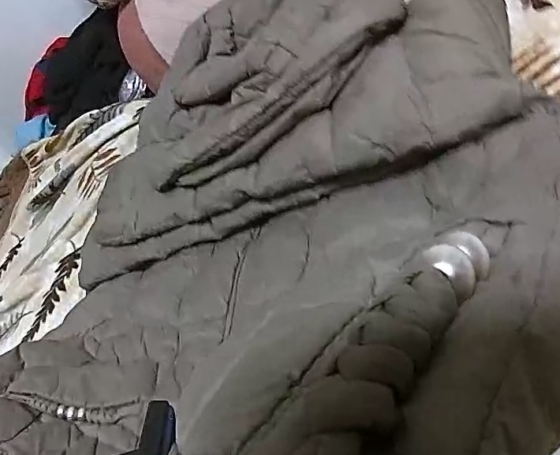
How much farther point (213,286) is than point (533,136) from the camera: 0.135 meters.
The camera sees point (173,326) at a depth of 0.370 meters.
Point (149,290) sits 0.426 meters from the camera.
